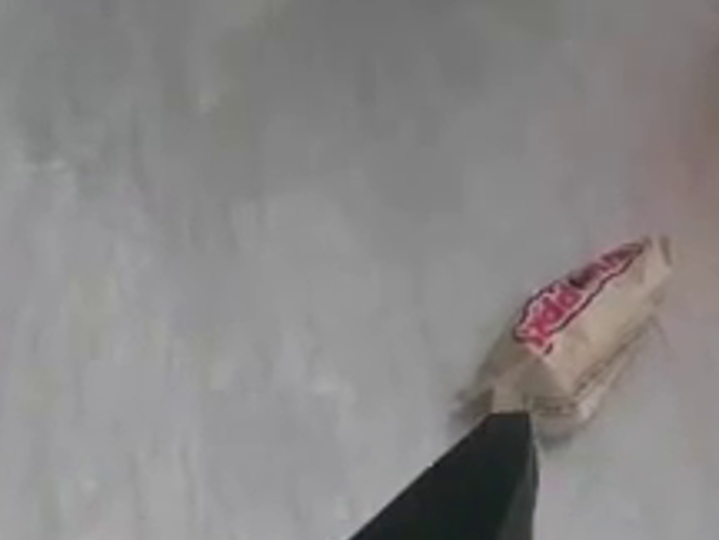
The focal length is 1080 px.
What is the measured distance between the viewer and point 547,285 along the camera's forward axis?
0.270 m

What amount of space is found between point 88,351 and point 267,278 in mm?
46

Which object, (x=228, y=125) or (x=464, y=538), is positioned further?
(x=228, y=125)

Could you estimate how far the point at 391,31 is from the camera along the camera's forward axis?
33.7 cm

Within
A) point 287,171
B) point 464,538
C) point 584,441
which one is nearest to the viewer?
point 464,538

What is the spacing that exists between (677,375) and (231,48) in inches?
6.09

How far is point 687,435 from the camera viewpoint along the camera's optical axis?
26.8 cm

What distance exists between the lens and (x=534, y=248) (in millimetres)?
295

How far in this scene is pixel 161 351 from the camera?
0.838ft

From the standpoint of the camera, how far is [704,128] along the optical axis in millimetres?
341

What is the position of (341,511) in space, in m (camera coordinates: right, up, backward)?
(-0.003, -0.052, -0.239)

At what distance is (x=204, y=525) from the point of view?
0.232 metres

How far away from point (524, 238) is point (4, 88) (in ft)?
0.456

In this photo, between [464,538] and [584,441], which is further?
[584,441]

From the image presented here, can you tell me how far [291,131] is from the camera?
0.304 meters

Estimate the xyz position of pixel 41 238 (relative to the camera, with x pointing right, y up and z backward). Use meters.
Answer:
(-0.072, 0.007, -0.267)

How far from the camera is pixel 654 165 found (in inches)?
12.79

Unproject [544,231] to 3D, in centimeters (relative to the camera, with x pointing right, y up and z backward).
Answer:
(5.2, 1.1, -30.0)

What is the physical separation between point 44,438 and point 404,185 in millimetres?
115

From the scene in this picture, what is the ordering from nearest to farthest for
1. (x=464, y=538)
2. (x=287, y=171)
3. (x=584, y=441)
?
(x=464, y=538) → (x=584, y=441) → (x=287, y=171)

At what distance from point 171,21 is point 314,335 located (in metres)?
0.110

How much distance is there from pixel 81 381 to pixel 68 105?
82mm
